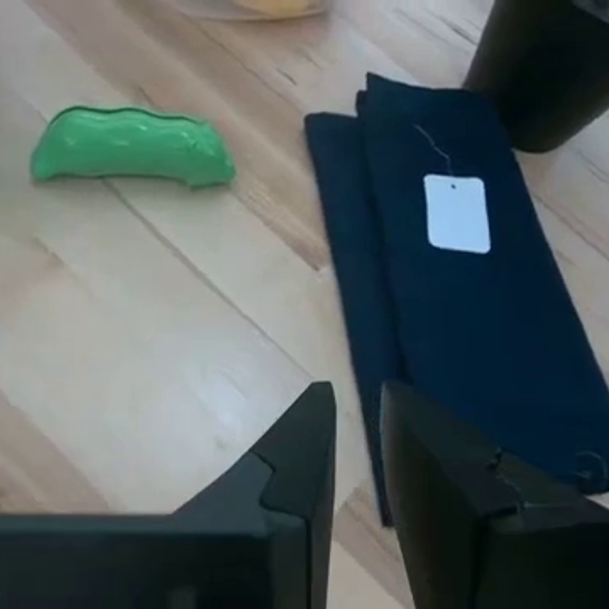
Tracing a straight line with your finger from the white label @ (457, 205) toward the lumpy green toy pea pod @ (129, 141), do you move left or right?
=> left
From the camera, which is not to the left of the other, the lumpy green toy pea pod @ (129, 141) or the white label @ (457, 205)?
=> the white label
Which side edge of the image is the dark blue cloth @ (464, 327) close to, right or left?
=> right
